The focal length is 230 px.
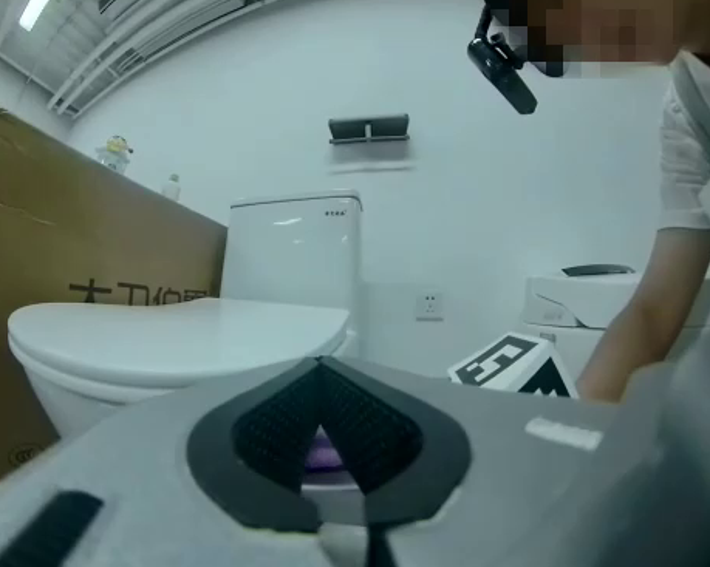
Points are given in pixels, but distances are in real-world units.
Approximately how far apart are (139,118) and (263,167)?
148.4 cm

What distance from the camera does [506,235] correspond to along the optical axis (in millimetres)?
724

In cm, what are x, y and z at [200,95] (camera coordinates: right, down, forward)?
(-93.8, -117.1, 96.4)

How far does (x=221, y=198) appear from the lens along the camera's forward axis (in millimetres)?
862

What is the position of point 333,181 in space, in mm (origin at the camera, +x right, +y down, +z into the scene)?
(-73, -376, 806)

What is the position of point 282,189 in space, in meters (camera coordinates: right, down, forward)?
(-0.278, -0.366, 0.828)

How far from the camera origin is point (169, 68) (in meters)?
1.076

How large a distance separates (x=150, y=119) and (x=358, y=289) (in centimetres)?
191.7

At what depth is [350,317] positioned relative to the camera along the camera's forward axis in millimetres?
502

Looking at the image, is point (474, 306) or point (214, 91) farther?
point (214, 91)

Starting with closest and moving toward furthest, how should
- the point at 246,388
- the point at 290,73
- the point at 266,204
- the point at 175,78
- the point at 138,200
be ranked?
the point at 246,388, the point at 138,200, the point at 266,204, the point at 290,73, the point at 175,78

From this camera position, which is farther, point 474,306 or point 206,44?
point 206,44

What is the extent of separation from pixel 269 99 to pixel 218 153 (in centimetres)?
38.0

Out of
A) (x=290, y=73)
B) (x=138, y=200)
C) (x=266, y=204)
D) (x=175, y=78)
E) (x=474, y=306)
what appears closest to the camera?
(x=138, y=200)

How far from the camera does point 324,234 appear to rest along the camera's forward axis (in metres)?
0.521

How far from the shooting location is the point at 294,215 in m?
0.534

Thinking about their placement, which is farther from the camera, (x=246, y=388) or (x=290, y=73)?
(x=290, y=73)

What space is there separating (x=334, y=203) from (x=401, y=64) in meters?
0.909

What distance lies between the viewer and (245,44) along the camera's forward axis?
0.967 metres

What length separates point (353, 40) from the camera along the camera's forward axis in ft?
2.801

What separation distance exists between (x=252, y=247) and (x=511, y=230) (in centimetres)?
80.8

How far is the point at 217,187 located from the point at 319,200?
0.669 meters

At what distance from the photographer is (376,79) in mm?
817
